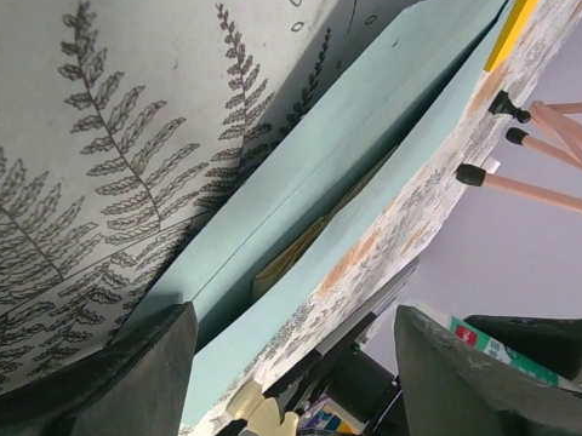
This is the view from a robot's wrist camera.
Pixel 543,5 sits 0.365 m from the camera.
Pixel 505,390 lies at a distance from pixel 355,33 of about 0.098 m.
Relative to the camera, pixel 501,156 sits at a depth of 0.755 m.
